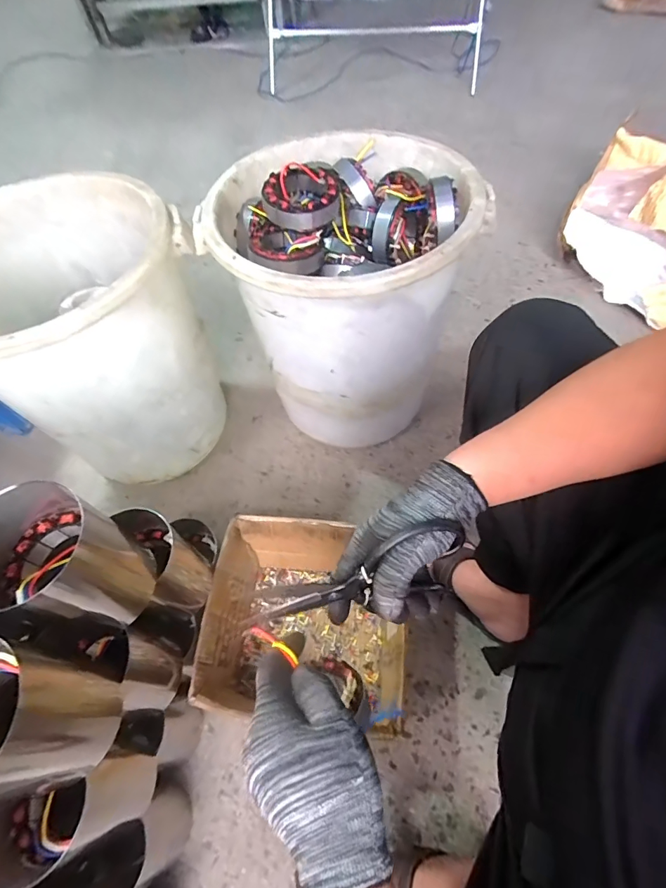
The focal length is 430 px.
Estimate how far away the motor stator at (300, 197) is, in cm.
65.6
